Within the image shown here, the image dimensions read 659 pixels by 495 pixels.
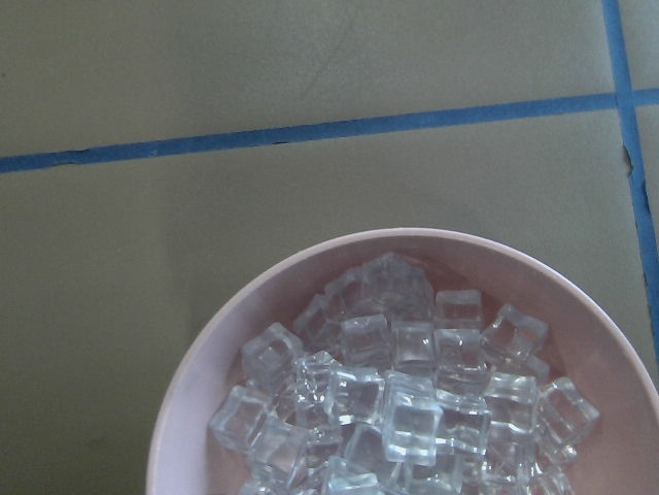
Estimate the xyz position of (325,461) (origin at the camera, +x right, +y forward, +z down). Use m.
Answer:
(-0.002, 0.225, 0.102)

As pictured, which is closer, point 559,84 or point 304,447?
point 304,447

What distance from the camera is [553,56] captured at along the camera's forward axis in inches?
11.62

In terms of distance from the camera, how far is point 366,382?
223mm

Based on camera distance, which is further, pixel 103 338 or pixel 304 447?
pixel 103 338

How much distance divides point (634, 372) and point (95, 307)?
28.0 centimetres

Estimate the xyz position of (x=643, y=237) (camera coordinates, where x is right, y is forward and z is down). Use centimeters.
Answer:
(18.8, 28.5, -0.5)

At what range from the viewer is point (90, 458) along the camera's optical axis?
0.917 feet

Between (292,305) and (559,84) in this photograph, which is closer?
(292,305)

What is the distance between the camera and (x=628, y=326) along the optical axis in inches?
11.08

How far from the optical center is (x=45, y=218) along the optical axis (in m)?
0.292

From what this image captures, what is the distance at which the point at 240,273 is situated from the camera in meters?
0.287

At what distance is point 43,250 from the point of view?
29.1 centimetres

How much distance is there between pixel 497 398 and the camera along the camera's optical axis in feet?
0.719

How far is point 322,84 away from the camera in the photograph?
0.971ft

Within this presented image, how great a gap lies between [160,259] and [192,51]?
0.132 m

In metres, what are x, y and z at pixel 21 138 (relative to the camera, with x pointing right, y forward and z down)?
(-0.194, 0.297, -0.067)

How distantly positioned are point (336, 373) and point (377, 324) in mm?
31

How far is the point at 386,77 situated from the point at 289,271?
0.532 ft

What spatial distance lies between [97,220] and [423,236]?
208 millimetres

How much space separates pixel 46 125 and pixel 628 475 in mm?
363
